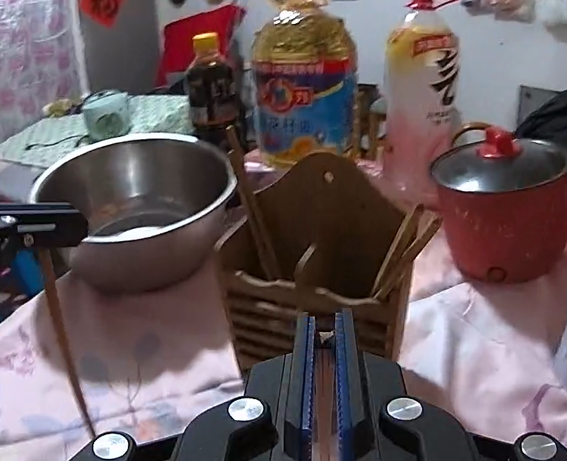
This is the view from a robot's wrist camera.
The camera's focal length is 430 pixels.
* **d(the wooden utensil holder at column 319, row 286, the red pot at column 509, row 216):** 213 mm.
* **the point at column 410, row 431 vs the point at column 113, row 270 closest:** The point at column 410, row 431.
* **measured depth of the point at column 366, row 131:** 2403 mm.
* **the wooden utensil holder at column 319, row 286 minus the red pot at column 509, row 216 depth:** -56 mm.
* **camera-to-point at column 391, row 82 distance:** 547 mm.
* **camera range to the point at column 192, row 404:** 364 mm.
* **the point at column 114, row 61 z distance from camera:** 2762 mm.
